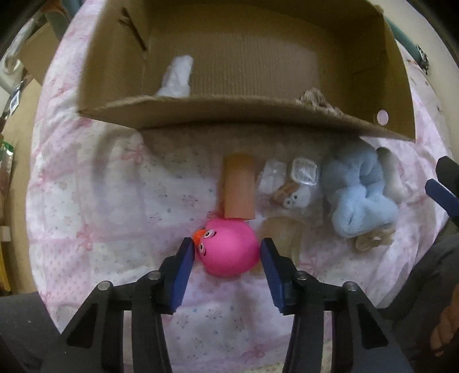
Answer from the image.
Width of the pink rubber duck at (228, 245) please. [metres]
around 0.039 metres
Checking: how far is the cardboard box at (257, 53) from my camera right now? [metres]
around 0.145 metres
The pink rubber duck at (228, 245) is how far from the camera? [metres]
around 0.105 metres
